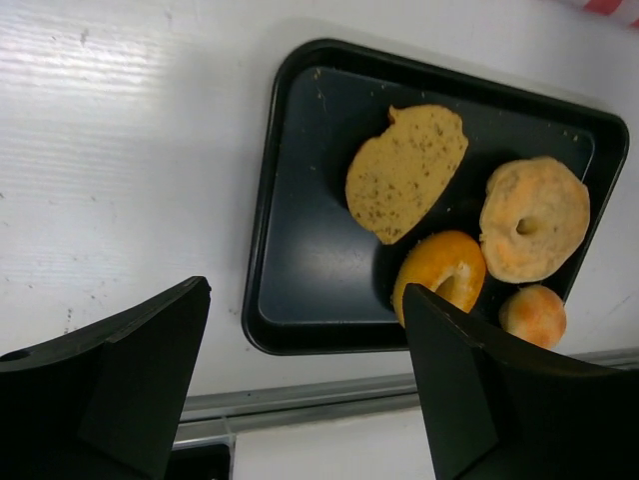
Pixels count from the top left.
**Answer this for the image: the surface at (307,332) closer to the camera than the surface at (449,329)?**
No

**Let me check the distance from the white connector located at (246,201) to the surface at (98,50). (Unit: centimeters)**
I don't see the white connector anywhere in the frame.

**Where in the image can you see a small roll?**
(532,315)

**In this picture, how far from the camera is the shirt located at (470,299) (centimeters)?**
I'd need a view that shows the shirt, and this one doesn't.

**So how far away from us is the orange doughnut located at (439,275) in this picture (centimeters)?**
Approx. 32.6 cm

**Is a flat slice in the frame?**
Yes

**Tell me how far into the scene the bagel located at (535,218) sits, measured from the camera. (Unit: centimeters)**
Approx. 33.5 cm

